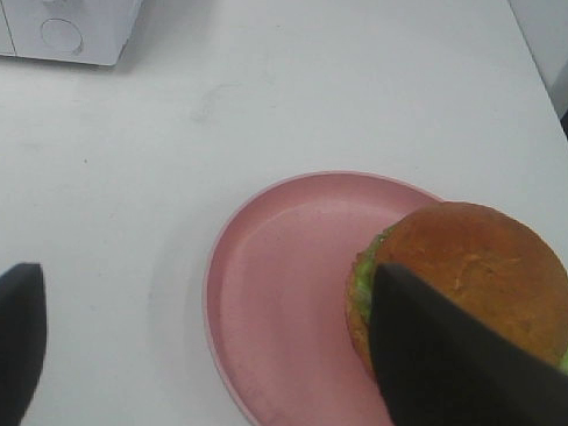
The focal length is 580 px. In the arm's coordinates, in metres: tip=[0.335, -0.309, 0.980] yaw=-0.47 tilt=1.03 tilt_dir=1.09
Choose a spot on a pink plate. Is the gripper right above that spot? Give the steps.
Pink plate: at (292, 371)
Where the gripper would land: below the picture
Error right in the picture ≈ 0.060 m
Error up in the picture ≈ 0.062 m
Picture right, in the arm's axes = (cos(yaw), sin(yaw)) = (cos(-0.47), sin(-0.47)) = (0.892, -0.453)
Picture up, in the arm's axes = (-sin(yaw), cos(yaw)) = (0.453, 0.892)
Move = error right × picture right + error up × picture up = 0.060 × (0.892, -0.453) + 0.062 × (0.453, 0.892) = (0.082, 0.028) m
Goal = tip + move = (0.335, -0.309) + (0.082, 0.028) = (0.417, -0.281) m
Length of the move = √(0.082² + 0.028²) = 0.087 m
Lined up (within 0.02 m)? 0.087 ≥ 0.02, so no
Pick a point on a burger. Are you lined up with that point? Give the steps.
Burger: at (473, 253)
Where the gripper would land: below the picture
Error right in the picture ≈ 0.141 m
Error up in the picture ≈ 0.093 m
Picture right, in the arm's axes = (cos(yaw), sin(yaw)) = (cos(-0.47), sin(-0.47)) = (0.892, -0.453)
Picture up, in the arm's axes = (-sin(yaw), cos(yaw)) = (0.453, 0.892)
Move = error right × picture right + error up × picture up = 0.141 × (0.892, -0.453) + 0.093 × (0.453, 0.892) = (0.168, 0.019) m
Goal = tip + move = (0.335, -0.309) + (0.168, 0.019) = (0.503, -0.290) m
Length of the move = √(0.168² + 0.019²) = 0.169 m
Lined up (within 0.02 m)? 0.169 ≥ 0.02, so no
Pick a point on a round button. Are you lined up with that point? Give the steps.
Round button: at (62, 35)
Where the gripper would land: below the picture
Error right in the picture ≈ -0.117 m
Error up in the picture ≈ 0.345 m
Picture right, in the arm's axes = (cos(yaw), sin(yaw)) = (cos(-0.47), sin(-0.47)) = (0.892, -0.453)
Picture up, in the arm's axes = (-sin(yaw), cos(yaw)) = (0.453, 0.892)
Move = error right × picture right + error up × picture up = -0.117 × (0.892, -0.453) + 0.345 × (0.453, 0.892) = (0.052, 0.361) m
Goal = tip + move = (0.335, -0.309) + (0.052, 0.361) = (0.387, 0.052) m
Length of the move = √(0.052² + 0.361²) = 0.365 m
Lined up (within 0.02 m)? 0.365 ≥ 0.02, so no
